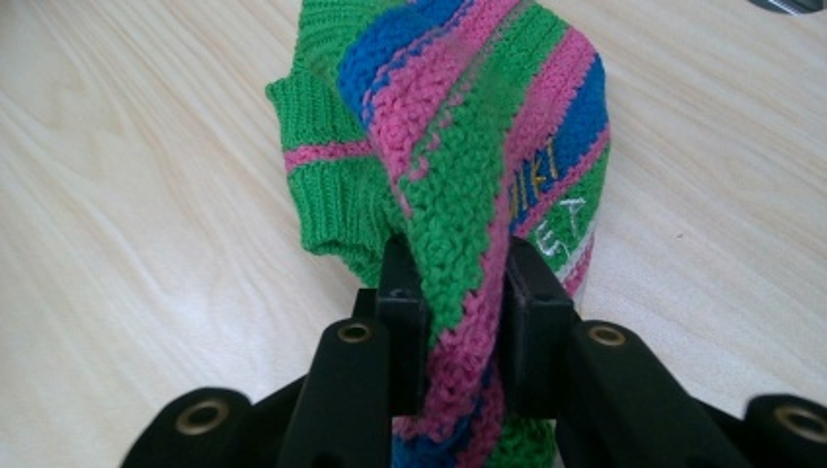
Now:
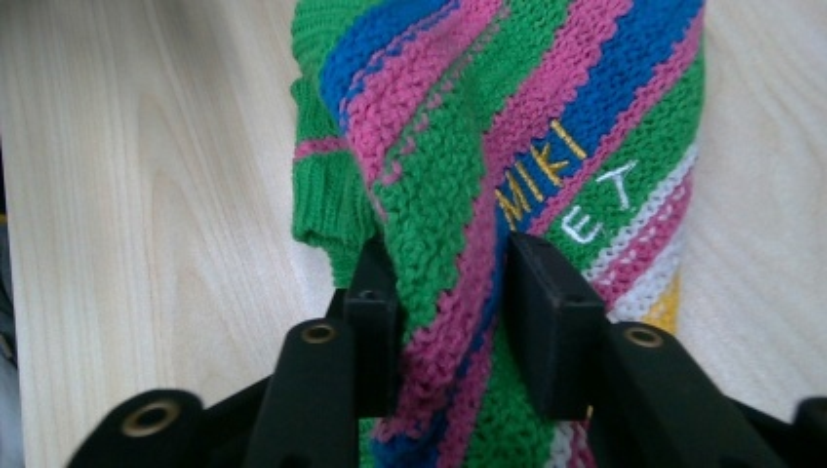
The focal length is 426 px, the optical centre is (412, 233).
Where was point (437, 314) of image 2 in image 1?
moved
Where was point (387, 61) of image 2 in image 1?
moved
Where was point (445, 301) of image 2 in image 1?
moved
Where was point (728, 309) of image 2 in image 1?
hidden
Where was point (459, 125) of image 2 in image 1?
moved
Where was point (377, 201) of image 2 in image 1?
moved
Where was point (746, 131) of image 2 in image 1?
[234, 306]
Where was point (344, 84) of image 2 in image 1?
moved
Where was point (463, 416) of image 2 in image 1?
moved
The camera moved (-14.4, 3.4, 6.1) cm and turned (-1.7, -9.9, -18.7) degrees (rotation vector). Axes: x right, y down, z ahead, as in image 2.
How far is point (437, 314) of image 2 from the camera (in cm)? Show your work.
In image 1: it moved, so can't triangulate
Estimated depth ≈ 7.6 cm
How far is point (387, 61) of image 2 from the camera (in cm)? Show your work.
In image 1: it moved, so can't triangulate
Estimated depth ≈ 8.5 cm
